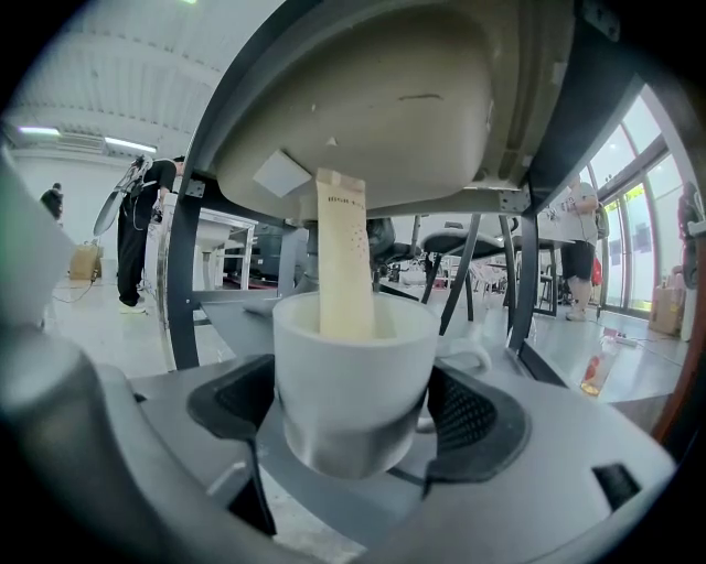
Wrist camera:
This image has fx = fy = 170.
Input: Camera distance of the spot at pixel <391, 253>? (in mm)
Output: About 1001mm from the camera.
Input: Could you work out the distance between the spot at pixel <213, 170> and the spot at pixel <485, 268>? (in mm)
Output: It comes to 1843mm.
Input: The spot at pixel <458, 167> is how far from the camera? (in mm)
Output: 147mm from the camera.
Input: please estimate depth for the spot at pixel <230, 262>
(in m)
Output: Roughly 1.499m.
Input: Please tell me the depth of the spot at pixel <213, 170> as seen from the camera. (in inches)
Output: The camera is 10.6in from the spot at pixel <213, 170>.
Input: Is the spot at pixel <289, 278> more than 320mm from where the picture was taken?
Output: Yes
